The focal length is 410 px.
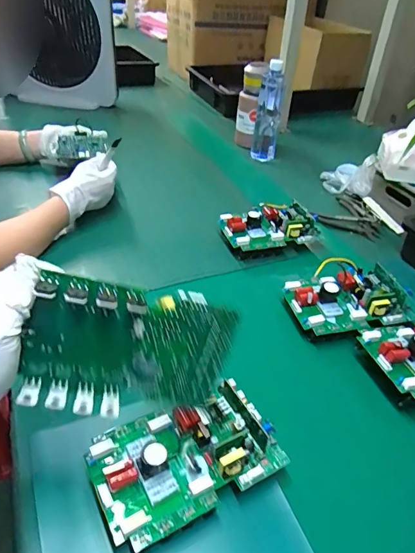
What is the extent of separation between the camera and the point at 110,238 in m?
0.810

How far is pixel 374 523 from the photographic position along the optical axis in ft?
1.875

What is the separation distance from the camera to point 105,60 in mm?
1285

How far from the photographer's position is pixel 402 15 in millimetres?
1214

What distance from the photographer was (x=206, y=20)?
1578mm

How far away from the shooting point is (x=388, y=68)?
4.327 feet

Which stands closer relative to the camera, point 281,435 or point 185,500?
point 185,500

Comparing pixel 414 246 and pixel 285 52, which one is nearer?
pixel 414 246

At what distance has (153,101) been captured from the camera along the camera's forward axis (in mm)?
1393

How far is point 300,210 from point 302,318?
28.4cm

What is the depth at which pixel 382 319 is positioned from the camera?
59.0 centimetres

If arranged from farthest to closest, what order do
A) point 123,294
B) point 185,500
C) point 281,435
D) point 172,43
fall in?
point 172,43 > point 281,435 > point 185,500 > point 123,294

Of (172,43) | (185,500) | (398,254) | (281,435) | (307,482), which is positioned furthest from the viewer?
(172,43)

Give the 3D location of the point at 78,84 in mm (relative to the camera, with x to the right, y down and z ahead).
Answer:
(-404, -602, 1305)

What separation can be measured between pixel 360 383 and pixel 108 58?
1.205 m

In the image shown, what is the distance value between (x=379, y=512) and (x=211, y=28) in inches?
65.79

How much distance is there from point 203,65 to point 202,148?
62.8 centimetres

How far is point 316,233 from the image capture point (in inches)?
29.84

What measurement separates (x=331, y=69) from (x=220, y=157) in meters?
0.598

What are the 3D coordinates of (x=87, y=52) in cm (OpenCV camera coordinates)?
(-38.2, -71.2, 132.2)

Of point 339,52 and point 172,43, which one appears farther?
point 172,43

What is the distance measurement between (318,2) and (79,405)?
6.206 ft

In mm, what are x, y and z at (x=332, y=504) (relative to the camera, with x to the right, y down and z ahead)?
(184, 335, 600)
